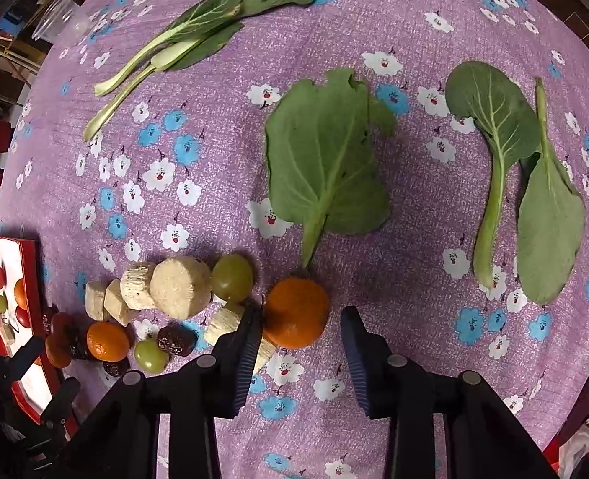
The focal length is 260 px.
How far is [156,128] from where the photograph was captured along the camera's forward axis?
0.16 metres

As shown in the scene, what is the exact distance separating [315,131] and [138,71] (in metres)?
0.18

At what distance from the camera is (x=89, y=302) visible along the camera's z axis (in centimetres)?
14.3

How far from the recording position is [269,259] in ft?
0.48

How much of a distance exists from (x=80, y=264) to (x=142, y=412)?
0.19 meters

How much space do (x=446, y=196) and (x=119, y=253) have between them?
227 millimetres

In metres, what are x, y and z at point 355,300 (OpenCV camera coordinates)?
(0.035, 0.035, 0.142)

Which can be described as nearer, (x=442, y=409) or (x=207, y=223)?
(x=442, y=409)

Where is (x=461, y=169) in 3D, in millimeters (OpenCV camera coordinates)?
(104, -45, 132)

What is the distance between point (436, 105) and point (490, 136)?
0.04 metres

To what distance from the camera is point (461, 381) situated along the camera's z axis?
0.202ft

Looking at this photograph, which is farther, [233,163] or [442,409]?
[233,163]

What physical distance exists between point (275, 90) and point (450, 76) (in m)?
0.12

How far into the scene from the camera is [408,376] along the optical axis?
68 millimetres

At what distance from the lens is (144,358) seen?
0.460 ft

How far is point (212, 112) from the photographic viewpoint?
0.15 meters

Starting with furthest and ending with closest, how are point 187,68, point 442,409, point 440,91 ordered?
point 187,68 > point 440,91 > point 442,409

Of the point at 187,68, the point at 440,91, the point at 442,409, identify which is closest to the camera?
the point at 442,409

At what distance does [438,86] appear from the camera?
0.13m

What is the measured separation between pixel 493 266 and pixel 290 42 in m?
0.20

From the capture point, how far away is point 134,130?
0.522 ft

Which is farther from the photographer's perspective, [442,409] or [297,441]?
[297,441]

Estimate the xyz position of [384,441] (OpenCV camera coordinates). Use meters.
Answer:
(0.066, 0.149, 0.139)
